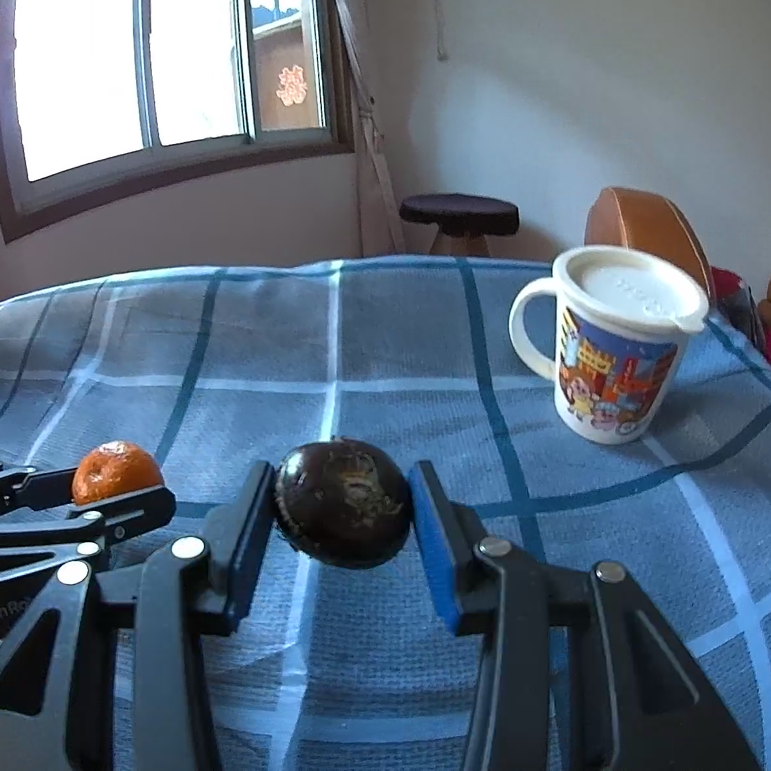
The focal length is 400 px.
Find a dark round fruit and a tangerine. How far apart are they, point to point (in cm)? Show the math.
Dark round fruit: at (341, 495), depth ~ 10.4 cm
Tangerine: at (113, 469), depth ~ 15.2 cm
Difference across the image ~ 10.1 cm
Depth difference = 15.2 - 10.4 = 4.8 cm
Total distance = sqrt(difference across the image**2 + depth difference**2) = sqrt(10.1**2 + 4.8**2) = 11.2 cm
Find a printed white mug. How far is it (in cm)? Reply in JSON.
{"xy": [631, 310], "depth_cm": 16.2}
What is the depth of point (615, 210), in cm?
93.0
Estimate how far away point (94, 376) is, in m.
0.29
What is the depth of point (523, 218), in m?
2.03
